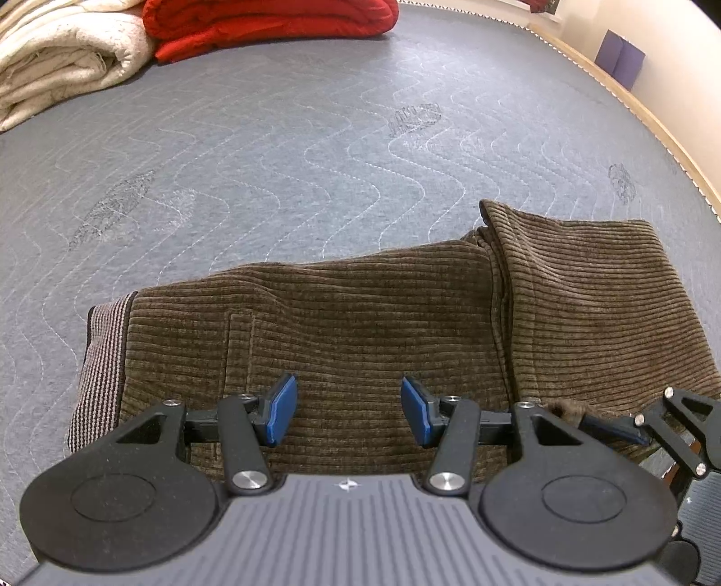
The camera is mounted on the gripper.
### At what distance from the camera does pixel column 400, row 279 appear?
23.5 cm

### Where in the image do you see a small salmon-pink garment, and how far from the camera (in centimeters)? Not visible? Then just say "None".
None

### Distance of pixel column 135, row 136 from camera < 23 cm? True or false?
false

